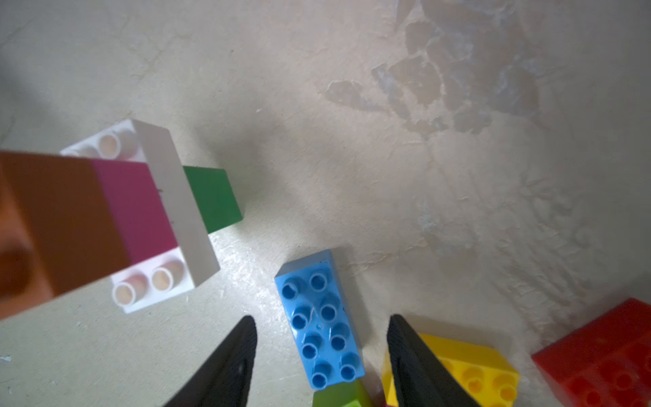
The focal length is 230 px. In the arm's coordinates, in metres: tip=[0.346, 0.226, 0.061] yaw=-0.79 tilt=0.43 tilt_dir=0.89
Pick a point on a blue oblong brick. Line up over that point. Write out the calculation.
Blue oblong brick: at (319, 320)
Going straight down, the gripper lands at: (325, 301)
Offset right in the image ≈ -0.003 m
Offset up in the image ≈ -0.012 m
Image right, in the arm's axes = (cos(yaw), sin(yaw)) = (cos(-0.79), sin(-0.79)) = (0.704, -0.710)
Image up, in the arm's axes = (-sin(yaw), cos(yaw)) = (0.710, 0.704)
Move = offset right × image right + offset up × image up = -0.003 × (0.704, -0.710) + (-0.012) × (0.710, 0.704) = (-0.011, -0.006) m
Goal = tip + move = (0.346, 0.226) + (-0.011, -0.006) = (0.335, 0.220) m
Distance to move = √((-0.011)² + (-0.006)²) = 0.013 m
Lined up before the move (within 0.02 m)? 0.013 < 0.02, so yes
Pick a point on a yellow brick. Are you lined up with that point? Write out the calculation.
Yellow brick: at (471, 363)
Going straight down, the gripper lands at: (325, 301)
Offset right in the image ≈ 0.079 m
Offset up in the image ≈ -0.030 m
Image right, in the arm's axes = (cos(yaw), sin(yaw)) = (cos(-0.79), sin(-0.79)) = (0.704, -0.710)
Image up, in the arm's axes = (-sin(yaw), cos(yaw)) = (0.710, 0.704)
Move = offset right × image right + offset up × image up = 0.079 × (0.704, -0.710) + (-0.030) × (0.710, 0.704) = (0.034, -0.077) m
Goal = tip + move = (0.346, 0.226) + (0.034, -0.077) = (0.380, 0.149) m
Distance to move = √(0.034² + (-0.077)²) = 0.084 m
Lined up (within 0.02 m)? 0.084 ≥ 0.02, so no
